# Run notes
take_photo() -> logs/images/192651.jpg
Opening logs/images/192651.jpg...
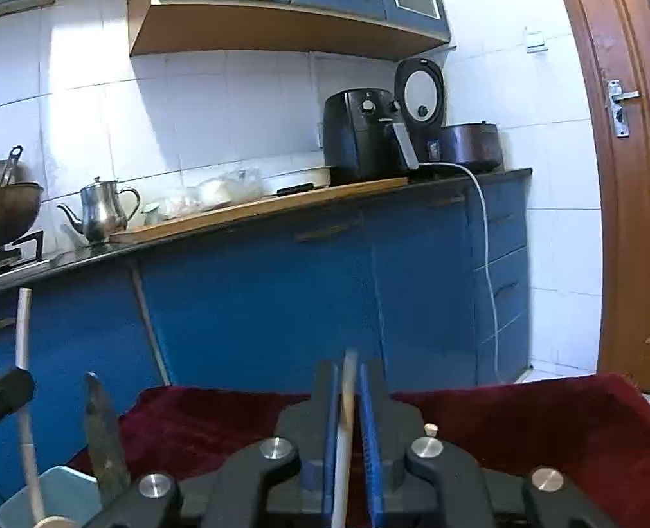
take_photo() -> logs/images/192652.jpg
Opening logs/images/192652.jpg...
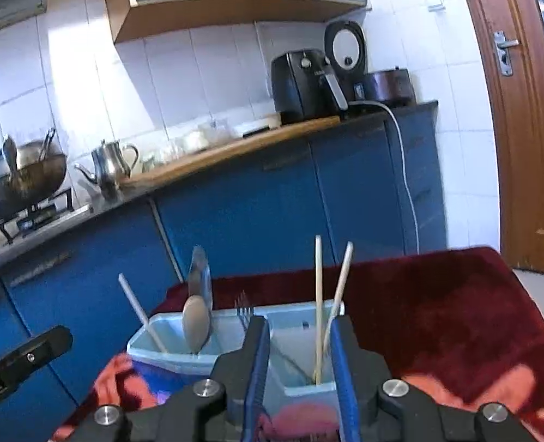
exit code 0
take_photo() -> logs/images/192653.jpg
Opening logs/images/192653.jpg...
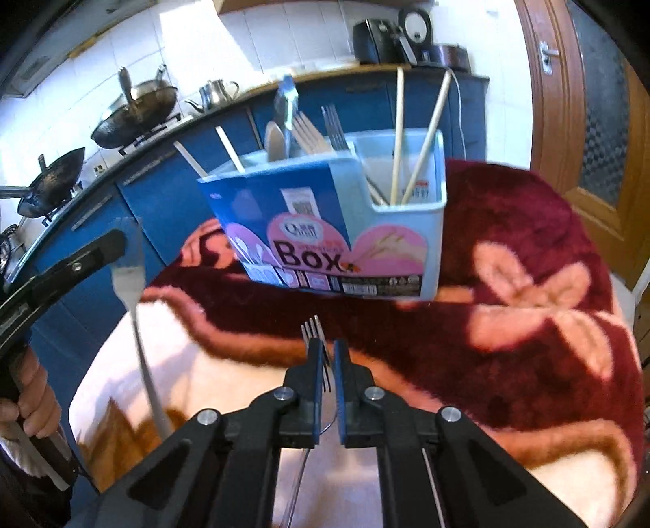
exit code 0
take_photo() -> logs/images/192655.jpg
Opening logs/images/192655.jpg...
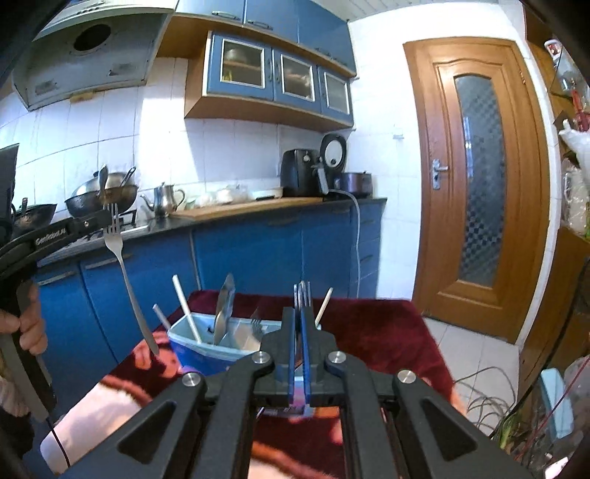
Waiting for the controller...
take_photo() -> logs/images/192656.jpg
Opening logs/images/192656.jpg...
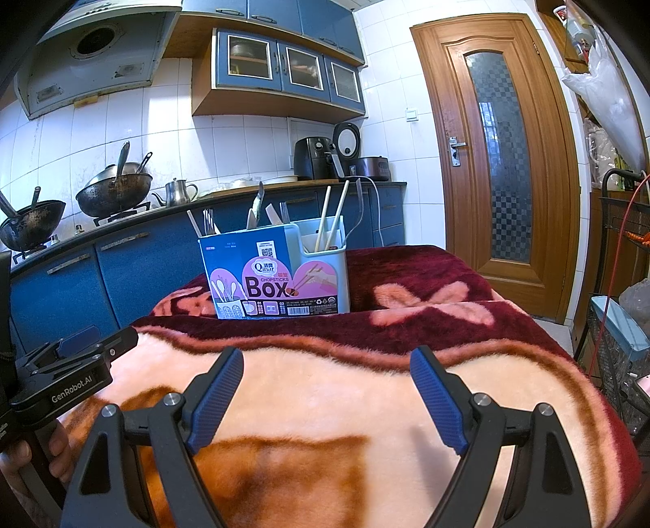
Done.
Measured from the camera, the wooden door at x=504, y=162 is 99 cm away.
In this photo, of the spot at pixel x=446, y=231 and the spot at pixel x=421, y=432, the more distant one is the spot at pixel x=446, y=231.
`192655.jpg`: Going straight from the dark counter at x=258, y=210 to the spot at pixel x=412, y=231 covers 105 cm.
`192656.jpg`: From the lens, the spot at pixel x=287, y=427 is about 14 cm away.
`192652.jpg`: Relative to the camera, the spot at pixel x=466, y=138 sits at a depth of 125 cm.
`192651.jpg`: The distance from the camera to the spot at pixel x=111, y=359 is 53 cm.
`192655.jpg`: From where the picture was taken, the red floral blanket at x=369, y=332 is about 41 cm away.
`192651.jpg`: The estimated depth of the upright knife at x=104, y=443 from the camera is 13 cm.
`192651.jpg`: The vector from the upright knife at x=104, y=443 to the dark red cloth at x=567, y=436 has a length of 32 cm.
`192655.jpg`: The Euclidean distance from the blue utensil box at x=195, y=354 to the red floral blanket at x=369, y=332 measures 32 cm.
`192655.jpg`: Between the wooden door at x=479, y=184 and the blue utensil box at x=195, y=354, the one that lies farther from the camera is the wooden door.
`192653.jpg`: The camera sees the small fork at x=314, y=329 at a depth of 17 cm.
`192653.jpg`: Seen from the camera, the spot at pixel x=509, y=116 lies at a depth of 81 cm.
